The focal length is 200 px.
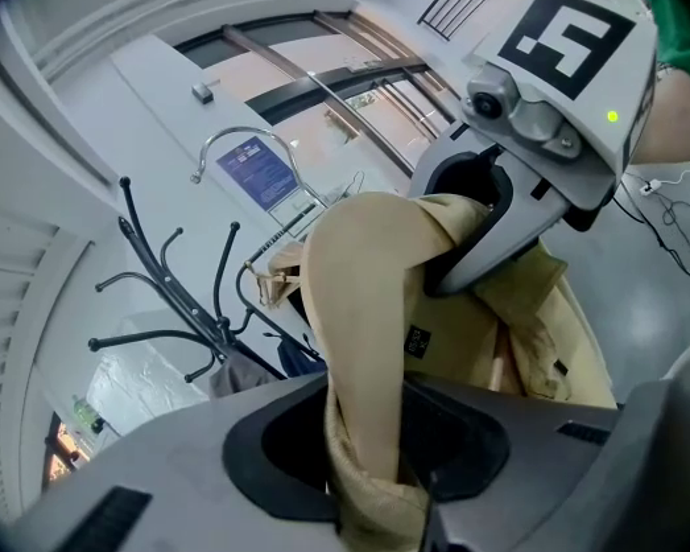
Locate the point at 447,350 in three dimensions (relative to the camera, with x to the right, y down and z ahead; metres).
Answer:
(0.077, 0.057, 0.134)

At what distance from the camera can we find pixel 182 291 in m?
0.362

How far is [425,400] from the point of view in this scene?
0.256 feet

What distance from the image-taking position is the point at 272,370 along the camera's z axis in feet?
1.285

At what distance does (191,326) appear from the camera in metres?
0.356

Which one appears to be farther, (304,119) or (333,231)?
(304,119)

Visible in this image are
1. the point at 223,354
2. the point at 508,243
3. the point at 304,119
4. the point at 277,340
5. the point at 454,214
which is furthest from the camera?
the point at 304,119

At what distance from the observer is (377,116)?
1.798m

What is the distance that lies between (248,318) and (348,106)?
2110mm

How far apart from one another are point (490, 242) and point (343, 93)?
8.137ft

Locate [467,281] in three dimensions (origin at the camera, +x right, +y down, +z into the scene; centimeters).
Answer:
(7.4, 0.4, 10.8)

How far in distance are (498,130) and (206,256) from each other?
3.852 ft

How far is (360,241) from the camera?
0.344 feet

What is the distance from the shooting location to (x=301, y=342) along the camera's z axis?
87.9 cm

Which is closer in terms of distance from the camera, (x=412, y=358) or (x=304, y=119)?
(x=412, y=358)

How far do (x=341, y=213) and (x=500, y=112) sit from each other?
11.6cm

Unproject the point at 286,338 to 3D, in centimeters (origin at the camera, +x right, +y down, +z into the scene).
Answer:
(-24.0, 25.8, 79.1)

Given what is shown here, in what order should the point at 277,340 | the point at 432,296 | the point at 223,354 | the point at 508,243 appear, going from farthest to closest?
the point at 277,340
the point at 223,354
the point at 432,296
the point at 508,243

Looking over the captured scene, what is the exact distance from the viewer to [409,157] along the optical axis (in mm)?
1826

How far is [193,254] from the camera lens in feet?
2.988

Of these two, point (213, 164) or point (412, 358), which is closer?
point (412, 358)

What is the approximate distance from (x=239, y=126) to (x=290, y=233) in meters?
0.852

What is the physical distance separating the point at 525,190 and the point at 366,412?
144 mm
